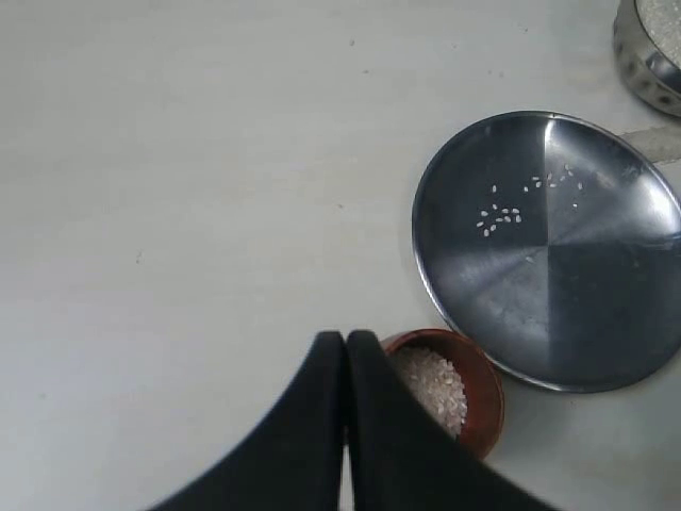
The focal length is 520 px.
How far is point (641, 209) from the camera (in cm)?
38.4
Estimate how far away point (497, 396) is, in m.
0.270
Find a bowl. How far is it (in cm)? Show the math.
Position in the image: (649, 73)
Edge pixels: (622, 76), (661, 51)
Size in the image = sqrt((661 - 622)^2 + (76 - 51)^2) = 46 px
Physical size: about 3.7 cm
Depth = focal length * physical size / size in the image = 520 * 3.7 / 46 = 41.8 cm
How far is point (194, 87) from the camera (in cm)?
38.9
